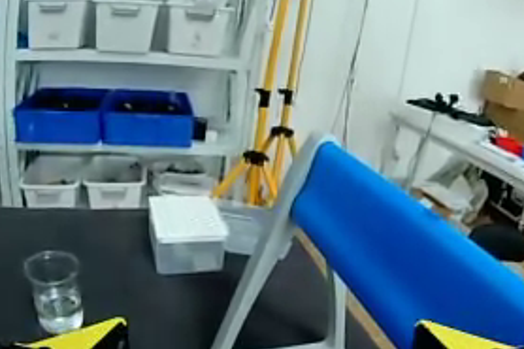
How far should the jaws open to grab the white box at 187,231? Tell me briefly.
The true width of the white box at 187,231 is 4.2 inches.

How far does the camera sit from the white box at 187,231? Tell me briefly.
The white box at 187,231 lies at roughly 22.1 inches from the camera.

